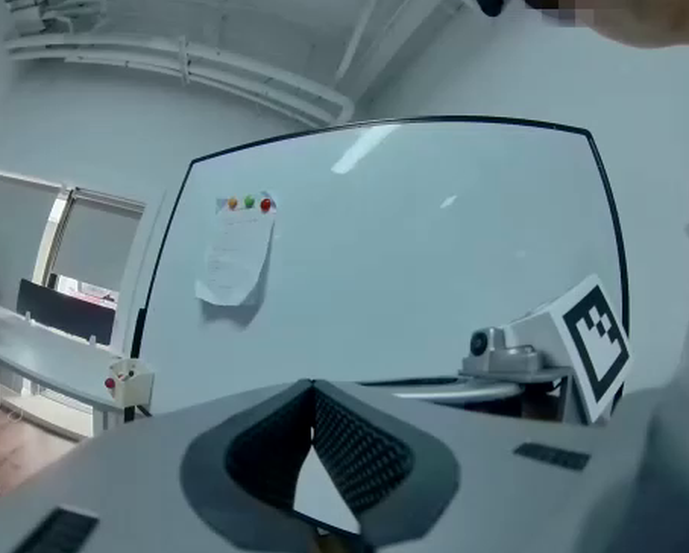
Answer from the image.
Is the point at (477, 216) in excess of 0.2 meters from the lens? Yep.
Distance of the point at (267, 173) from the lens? Roughly 0.531 meters.
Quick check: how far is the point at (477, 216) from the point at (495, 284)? Roughly 0.121 meters.
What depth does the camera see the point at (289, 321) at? Roughly 0.434 meters.
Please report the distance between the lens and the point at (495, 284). Roughly 0.350 meters.
